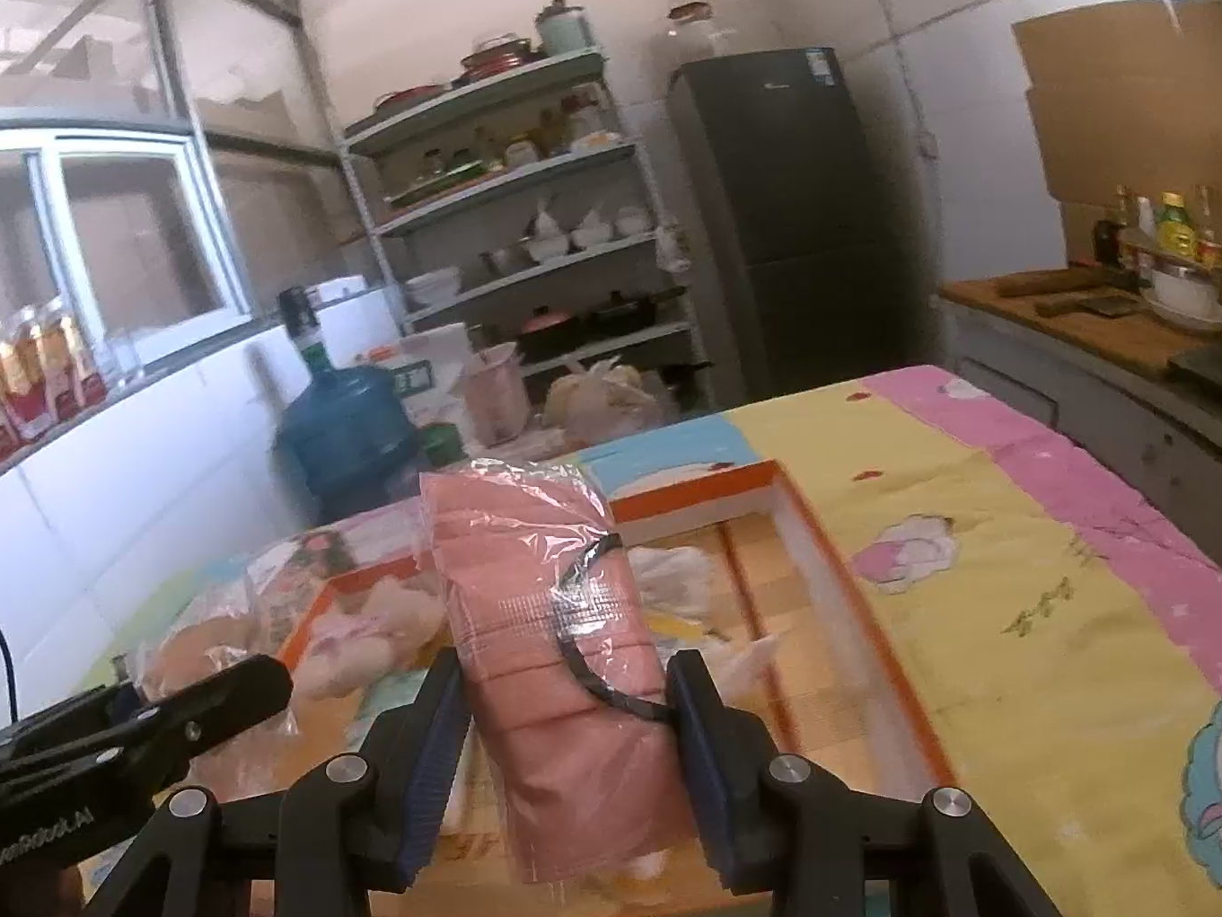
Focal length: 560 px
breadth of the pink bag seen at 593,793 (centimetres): 3.8
